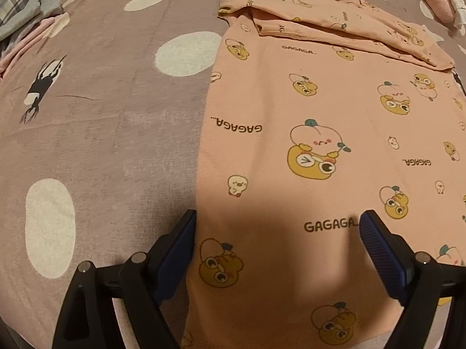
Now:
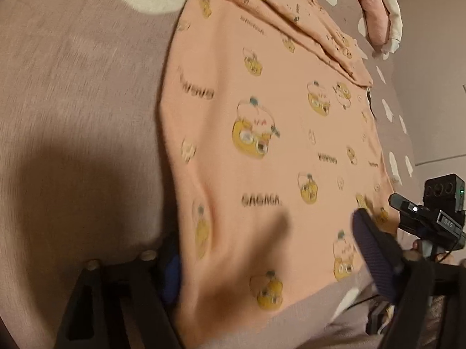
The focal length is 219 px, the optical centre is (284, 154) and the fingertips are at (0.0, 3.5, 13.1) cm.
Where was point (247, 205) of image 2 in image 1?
[311, 233]
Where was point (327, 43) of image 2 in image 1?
[388, 38]
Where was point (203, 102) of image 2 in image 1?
[251, 137]
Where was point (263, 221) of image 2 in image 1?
[332, 247]
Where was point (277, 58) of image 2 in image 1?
[334, 71]
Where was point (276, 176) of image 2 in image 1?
[349, 196]
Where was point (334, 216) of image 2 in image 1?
[434, 228]
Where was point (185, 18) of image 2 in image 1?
[217, 69]
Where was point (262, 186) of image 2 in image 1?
[331, 210]
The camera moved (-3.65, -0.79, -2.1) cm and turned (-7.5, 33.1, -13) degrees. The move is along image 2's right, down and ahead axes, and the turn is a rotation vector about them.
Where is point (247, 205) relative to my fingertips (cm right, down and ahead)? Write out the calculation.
Match in image 1: (311, 233)
Lens distortion: small
Without the rotation = (311, 233) rotated by (7.5, -33.1, 13) degrees = (161, 198)
Parallax in x = 161 - 247 = -86 px
Pixels from centre = 161 - 284 = -123 px
Depth = (focal length * move right - pixels from centre * move ahead) / parallax = (219 * (-3.65) - (-123) * (-2.1)) / (-86) = (-799.35 - 258.3) / (-86) = -1057.65 / (-86) = 12.3 cm
Right of the camera ≈ -2.2 cm
Down from the camera ≈ 3.0 cm
Offset = (right, down, depth) - fingertips = (-2.2, 3.0, 12.3) - (0.0, 3.5, 13.1) = (-2.2, -0.5, -0.8) cm
Between the fingers? maybe
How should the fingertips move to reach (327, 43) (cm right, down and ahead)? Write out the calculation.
Match in image 1: (388, 38)
Lens distortion: too large to triangulate
Depth ≈ 29.6 cm
Right of the camera ≈ 6.4 cm
Down from the camera ≈ -16.7 cm
Offset = (right, down, depth) - fingertips = (6.4, -16.7, 29.6) - (0.0, 3.5, 13.1) = (6.4, -20.2, 16.5) cm
Between the fingers? no
